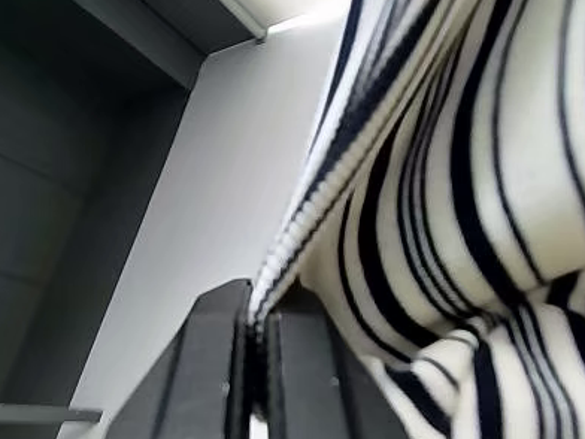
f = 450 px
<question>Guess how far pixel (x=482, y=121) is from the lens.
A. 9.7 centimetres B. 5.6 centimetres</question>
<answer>A</answer>
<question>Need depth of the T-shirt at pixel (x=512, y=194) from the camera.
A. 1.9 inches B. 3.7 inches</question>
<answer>B</answer>
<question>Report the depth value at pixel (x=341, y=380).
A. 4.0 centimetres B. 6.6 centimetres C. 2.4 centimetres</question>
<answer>B</answer>
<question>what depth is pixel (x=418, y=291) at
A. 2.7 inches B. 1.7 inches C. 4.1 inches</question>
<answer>C</answer>
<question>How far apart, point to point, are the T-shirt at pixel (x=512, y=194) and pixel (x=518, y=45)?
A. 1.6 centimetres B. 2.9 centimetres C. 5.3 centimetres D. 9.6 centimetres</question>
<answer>B</answer>
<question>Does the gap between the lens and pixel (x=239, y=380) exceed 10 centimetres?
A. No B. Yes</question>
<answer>A</answer>
